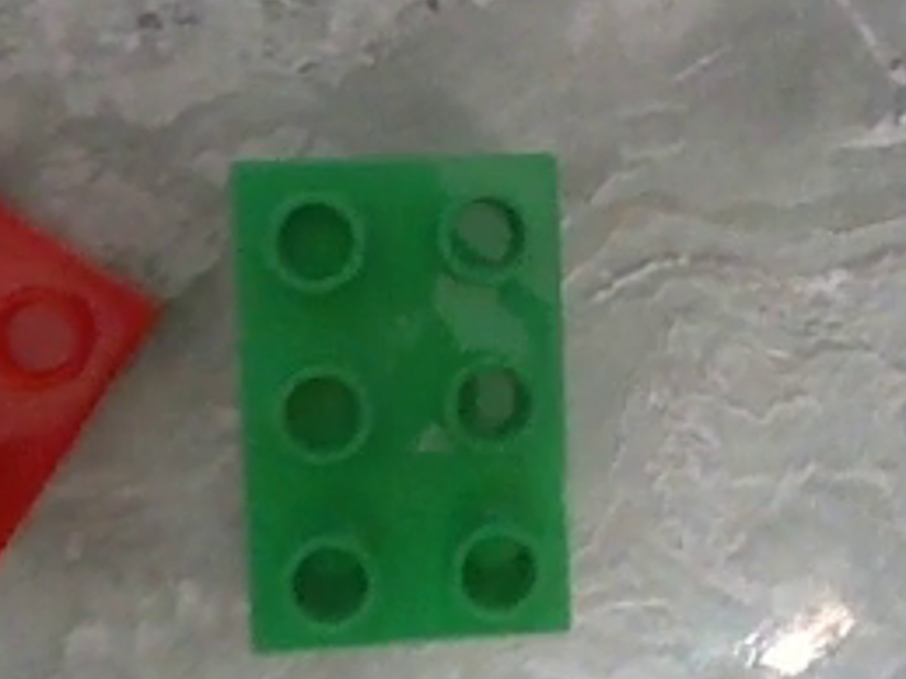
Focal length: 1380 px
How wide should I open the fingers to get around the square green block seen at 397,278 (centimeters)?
Best guess: 3.1 centimeters.
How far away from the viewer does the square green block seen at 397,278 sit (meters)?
0.132 meters.
